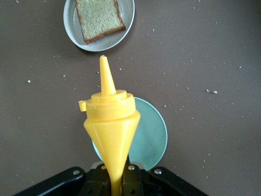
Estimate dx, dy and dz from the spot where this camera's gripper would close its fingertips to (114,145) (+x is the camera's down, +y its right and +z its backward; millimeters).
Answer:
(-27, -1, 54)

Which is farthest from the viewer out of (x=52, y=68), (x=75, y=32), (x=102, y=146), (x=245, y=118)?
(x=52, y=68)

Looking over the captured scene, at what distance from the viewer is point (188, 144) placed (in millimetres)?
391

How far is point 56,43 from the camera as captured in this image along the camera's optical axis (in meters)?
0.462

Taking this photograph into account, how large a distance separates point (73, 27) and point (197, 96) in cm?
37.6

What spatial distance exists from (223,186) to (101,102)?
1.356 feet

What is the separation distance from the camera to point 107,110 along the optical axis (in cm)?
11.2

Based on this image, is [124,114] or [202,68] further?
[202,68]

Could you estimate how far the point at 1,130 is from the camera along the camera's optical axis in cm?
51.6

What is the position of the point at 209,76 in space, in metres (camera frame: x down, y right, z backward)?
(-0.054, 0.186, -0.376)

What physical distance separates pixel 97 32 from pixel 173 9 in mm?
200

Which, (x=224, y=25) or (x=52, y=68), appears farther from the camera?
(x=52, y=68)

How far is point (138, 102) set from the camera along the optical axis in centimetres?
39.4

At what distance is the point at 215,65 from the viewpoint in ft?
1.221

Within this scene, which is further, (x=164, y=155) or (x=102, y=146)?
(x=164, y=155)

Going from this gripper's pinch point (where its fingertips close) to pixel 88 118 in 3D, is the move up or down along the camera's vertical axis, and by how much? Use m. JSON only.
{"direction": "up", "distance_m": 0.045}

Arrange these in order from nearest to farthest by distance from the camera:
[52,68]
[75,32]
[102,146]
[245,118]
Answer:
[102,146]
[245,118]
[75,32]
[52,68]

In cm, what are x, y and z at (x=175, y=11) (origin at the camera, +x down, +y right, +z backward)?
(-21.6, 10.9, -38.8)

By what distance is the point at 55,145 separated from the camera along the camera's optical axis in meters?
0.474

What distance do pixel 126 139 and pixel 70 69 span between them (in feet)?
1.309

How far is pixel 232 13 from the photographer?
36.1cm

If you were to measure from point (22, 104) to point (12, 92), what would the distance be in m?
0.056

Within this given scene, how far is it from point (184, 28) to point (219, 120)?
0.238 metres

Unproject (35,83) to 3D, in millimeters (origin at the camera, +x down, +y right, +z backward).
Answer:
(-47, -296, -482)

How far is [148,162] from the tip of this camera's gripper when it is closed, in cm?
26.0

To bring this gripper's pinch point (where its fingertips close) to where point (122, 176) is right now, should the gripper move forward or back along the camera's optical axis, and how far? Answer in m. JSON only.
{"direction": "back", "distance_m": 0.054}

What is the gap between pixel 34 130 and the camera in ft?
1.602
